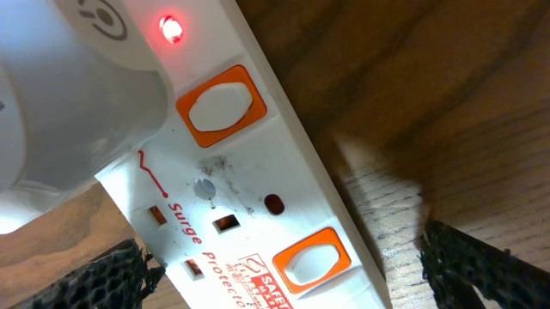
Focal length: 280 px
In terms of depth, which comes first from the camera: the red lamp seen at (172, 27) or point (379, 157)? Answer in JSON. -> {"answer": "red lamp seen at (172, 27)"}
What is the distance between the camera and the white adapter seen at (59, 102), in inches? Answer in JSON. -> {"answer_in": 1.8}
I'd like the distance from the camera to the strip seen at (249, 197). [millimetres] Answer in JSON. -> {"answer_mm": 79}
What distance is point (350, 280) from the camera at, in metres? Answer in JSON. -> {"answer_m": 0.086}
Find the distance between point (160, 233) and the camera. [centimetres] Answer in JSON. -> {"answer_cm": 9.3}
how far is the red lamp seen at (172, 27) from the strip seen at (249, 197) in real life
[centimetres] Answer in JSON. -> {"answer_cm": 4.9}
